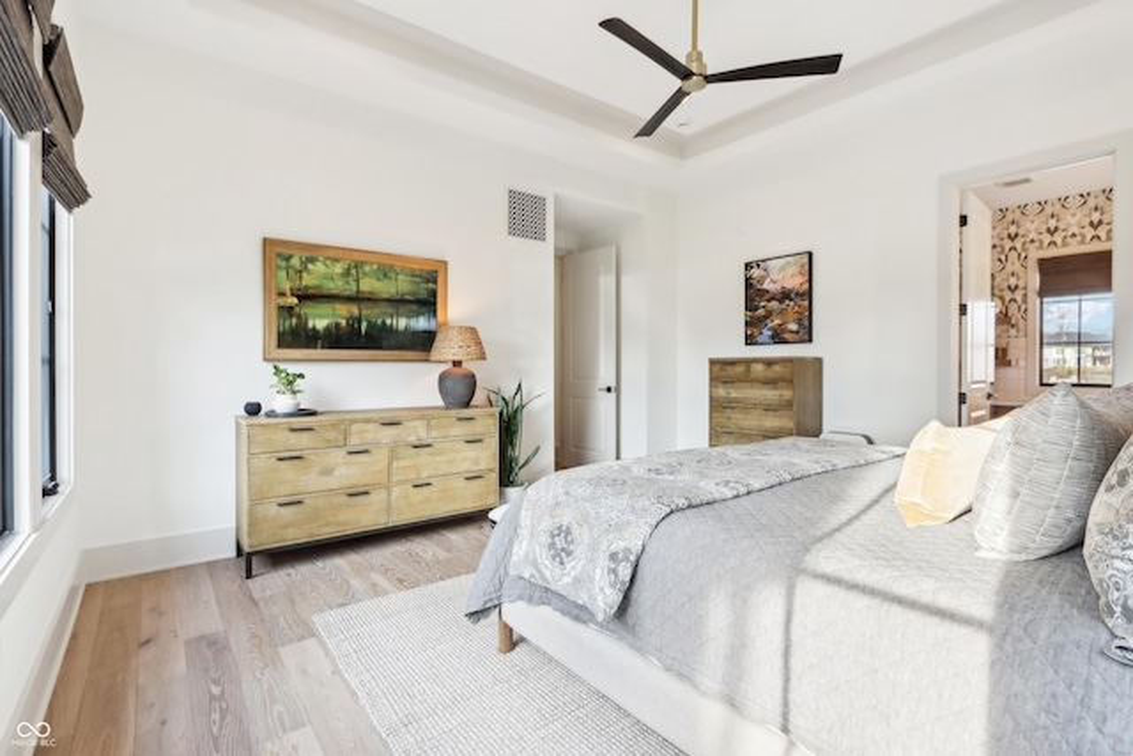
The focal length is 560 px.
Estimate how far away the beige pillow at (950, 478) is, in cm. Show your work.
Edge pixels: (1006, 415), (905, 524)
Real size ≈ 39.3 cm
Apparent size = √((1006 − 905)² + (524 − 415)²) = 149 px
Distance = focal length × real size ÷ apparent size = 560 × 39.3 ÷ 149 = 147.7 cm
